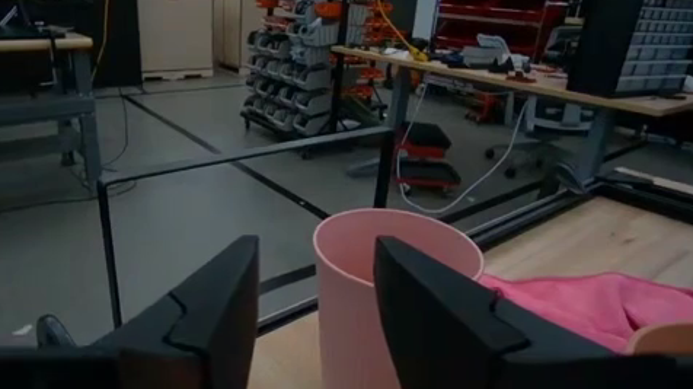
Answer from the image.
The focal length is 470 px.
how much further does the gripper need to advance to be level with the pink cloth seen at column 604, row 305
(in cm) Answer in JSON.
=> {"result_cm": 27.0}
What is the two-direction offset between the gripper axis and the pink cloth in cm? Answer in JSON. Use signs: + is right and down.
=> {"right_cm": 28.6, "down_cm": 19.9}
